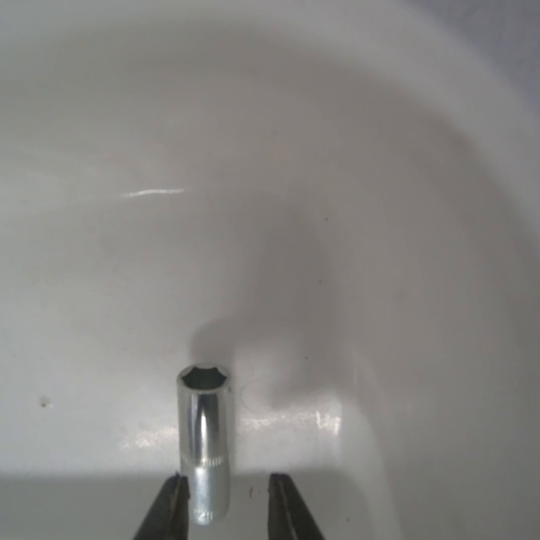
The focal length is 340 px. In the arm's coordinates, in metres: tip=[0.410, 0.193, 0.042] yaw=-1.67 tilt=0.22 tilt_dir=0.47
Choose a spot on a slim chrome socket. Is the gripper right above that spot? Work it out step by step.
Slim chrome socket: at (204, 433)
Going straight down, the gripper lands at: (239, 437)
Offset right in the picture ≈ -0.011 m
Offset up in the picture ≈ 0.007 m
Picture right, in the arm's axes = (cos(yaw), sin(yaw)) = (cos(-1.67), sin(-1.67)) = (-0.099, -0.995)
Picture up, in the arm's axes = (-sin(yaw), cos(yaw)) = (0.995, -0.099)
Move = offset right * picture right + offset up * picture up = -0.011 * (-0.099, -0.995) + 0.007 * (0.995, -0.099) = (0.008, 0.010) m
Target = tip + move = (0.410, 0.193) + (0.008, 0.010) = (0.418, 0.203) m
Length of the move = sqrt(0.008^2 + 0.010^2) = 0.013 m
Lined up (within 0.02 m)? 0.013 < 0.02, so yes
